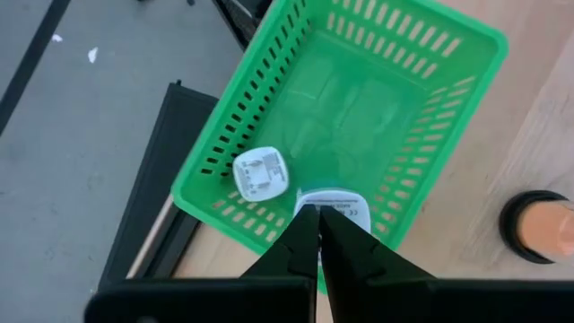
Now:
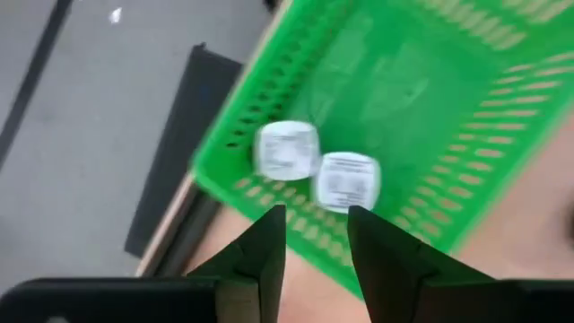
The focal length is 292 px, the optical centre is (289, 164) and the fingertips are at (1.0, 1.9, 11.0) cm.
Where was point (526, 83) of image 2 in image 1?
[442, 104]
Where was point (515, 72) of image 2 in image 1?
[435, 94]
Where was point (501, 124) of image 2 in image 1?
[429, 138]
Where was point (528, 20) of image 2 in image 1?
[437, 54]
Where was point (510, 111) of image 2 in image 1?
[434, 125]
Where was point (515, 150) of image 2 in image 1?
[435, 155]
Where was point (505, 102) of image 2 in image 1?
[430, 119]
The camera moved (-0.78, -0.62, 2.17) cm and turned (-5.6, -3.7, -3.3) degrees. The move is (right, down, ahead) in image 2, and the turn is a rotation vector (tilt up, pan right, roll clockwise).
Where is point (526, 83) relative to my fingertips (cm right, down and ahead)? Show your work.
Match in image 1: (442, 104)
Lens distortion: small
With the camera's turn undone = (442, 104) rotated by (5.6, 3.7, 3.3) degrees = (475, 81)
Disparity in x = 475 - 526 = -51 px
Pixels from centre = 475 - 289 = 186 px
Depth = (focal length * move right - pixels from centre * move ahead) / disparity = (292 * (-0.78) - 186 * 2.17) / (-51) = (-227.76 - 403.62) / (-51) = -631.38 / (-51) = 12.4 cm
Right of the camera = (x - centre x) * depth / focal length = (526 - 289) * 12.4 / 292 = 10.1 cm
Down from the camera = (y - centre y) * depth / focal length = (83 - 164) * 12.4 / 292 = -3.4 cm
Offset = (right, down, depth) - fingertips = (10.1, -3.4, 12.4) - (1.0, 1.9, 11.0) = (9.1, -5.3, 1.4) cm
Would closing now pinch that exact spot? no
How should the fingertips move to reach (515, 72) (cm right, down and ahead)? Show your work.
Match in image 1: (435, 94)
Lens distortion: small
With the camera's turn undone = (435, 94) rotated by (5.6, 3.7, 3.3) degrees = (469, 70)
Disparity in x = 469 - 515 = -46 px
Pixels from centre = 469 - 289 = 180 px
Depth = (focal length * move right - pixels from centre * move ahead) / disparity = (292 * (-0.78) - 180 * 2.17) / (-46) = (-227.76 - 390.6) / (-46) = -618.36 / (-46) = 13.4 cm
Right of the camera: about 10.5 cm
Down from the camera: about -4.3 cm
Offset = (right, down, depth) - fingertips = (10.5, -4.3, 13.4) - (1.0, 1.9, 11.0) = (9.5, -6.2, 2.4) cm
Would closing now pinch that exact spot? no
